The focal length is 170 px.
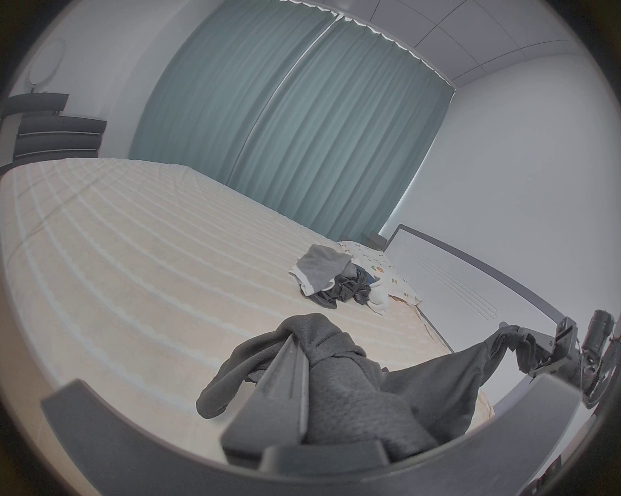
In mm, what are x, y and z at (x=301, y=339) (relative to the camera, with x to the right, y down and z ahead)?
(-4, 42, 72)

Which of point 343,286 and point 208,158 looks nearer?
point 343,286

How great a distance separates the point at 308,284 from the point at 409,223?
1287 mm

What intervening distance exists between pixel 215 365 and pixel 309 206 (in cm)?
163.1

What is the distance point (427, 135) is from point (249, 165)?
1990 millimetres

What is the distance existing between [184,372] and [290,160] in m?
1.723

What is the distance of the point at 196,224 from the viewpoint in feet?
1.674

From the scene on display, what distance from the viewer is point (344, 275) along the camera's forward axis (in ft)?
1.955

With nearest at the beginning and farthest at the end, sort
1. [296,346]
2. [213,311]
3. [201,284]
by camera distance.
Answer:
1. [296,346]
2. [213,311]
3. [201,284]

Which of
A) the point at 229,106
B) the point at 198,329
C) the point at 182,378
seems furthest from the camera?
the point at 229,106

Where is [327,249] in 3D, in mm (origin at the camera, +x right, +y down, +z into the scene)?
(65, 7, 621)

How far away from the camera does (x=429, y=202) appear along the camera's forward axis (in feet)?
3.992

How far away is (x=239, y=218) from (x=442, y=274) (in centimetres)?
116.8

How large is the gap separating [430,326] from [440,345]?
0.132 metres

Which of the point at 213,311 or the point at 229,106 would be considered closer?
the point at 213,311

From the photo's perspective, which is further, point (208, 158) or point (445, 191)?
point (208, 158)

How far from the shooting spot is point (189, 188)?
0.771m

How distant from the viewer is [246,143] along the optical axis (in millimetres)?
1458

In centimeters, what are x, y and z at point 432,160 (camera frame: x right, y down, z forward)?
(126.5, -90.1, 136.5)

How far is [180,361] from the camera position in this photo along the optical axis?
0.172m

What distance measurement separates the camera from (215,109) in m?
1.299

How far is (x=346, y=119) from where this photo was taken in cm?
140.3

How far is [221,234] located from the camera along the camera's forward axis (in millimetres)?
548
